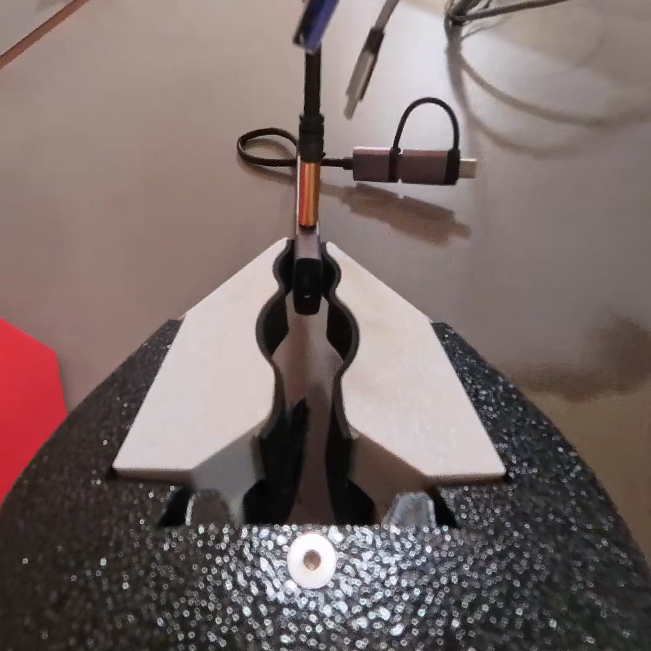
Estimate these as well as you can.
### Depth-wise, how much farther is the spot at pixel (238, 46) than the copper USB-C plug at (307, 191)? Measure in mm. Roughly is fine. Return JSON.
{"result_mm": 146}

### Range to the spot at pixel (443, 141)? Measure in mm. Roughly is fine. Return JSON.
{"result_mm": 201}

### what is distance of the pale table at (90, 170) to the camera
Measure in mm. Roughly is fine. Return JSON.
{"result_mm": 237}

